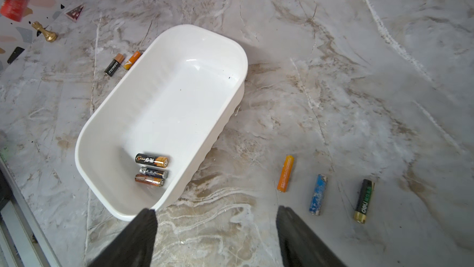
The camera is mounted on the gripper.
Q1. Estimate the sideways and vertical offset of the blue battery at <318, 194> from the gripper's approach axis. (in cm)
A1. The in-plane displacement from the gripper axis to the blue battery at <318, 194> amounts to 11 centimeters right and 8 centimeters down.

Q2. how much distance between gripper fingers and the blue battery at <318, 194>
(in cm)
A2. The gap from the gripper tips to the blue battery at <318, 194> is around 16 centimeters.

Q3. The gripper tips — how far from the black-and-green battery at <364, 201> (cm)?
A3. The black-and-green battery at <364, 201> sits 19 centimeters from the gripper's fingertips.

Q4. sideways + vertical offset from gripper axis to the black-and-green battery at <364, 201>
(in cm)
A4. Aligning the claw with the black-and-green battery at <364, 201> in the gripper's frame takes 16 centimeters right and 8 centimeters down.

